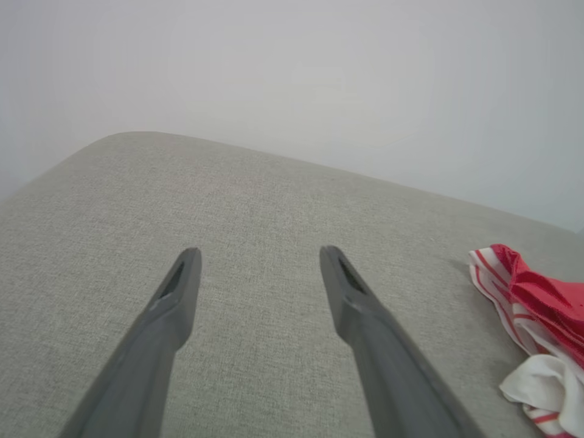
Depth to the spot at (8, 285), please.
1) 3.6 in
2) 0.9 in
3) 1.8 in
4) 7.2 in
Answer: 4)
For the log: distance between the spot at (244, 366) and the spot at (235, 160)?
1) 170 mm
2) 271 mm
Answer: 2)
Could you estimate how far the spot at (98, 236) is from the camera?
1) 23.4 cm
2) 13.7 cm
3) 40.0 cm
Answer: 1)
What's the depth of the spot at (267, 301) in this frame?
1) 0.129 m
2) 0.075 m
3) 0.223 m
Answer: 3)
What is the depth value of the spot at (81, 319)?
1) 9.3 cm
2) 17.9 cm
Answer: 2)
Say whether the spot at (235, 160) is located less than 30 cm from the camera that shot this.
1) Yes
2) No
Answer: 2)
